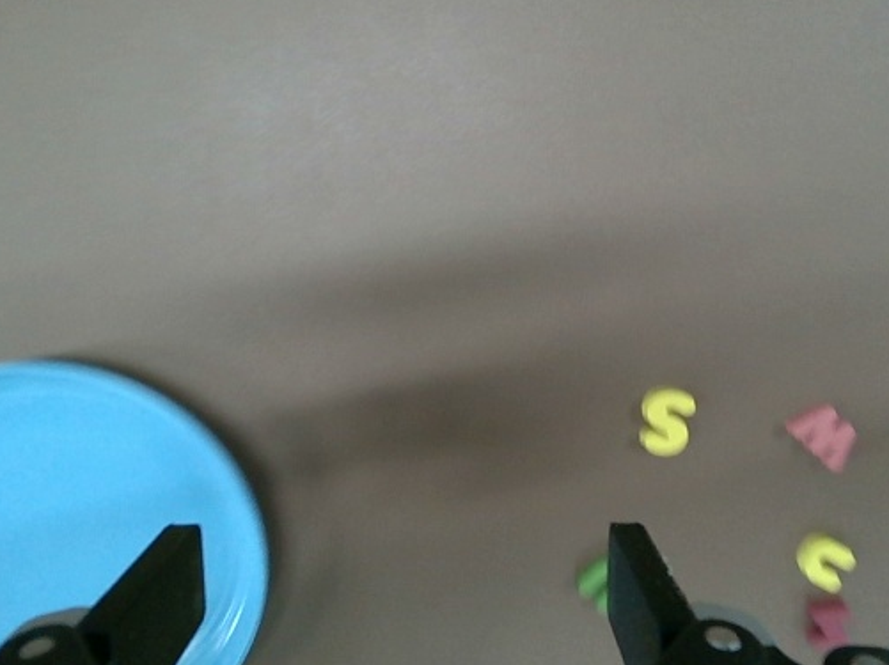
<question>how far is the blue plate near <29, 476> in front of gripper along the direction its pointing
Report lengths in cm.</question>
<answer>15.1 cm along the approach axis.</answer>
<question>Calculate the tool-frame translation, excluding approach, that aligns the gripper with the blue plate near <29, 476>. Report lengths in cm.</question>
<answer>It's 18.7 cm to the left and 4.3 cm down in the gripper's frame.</answer>
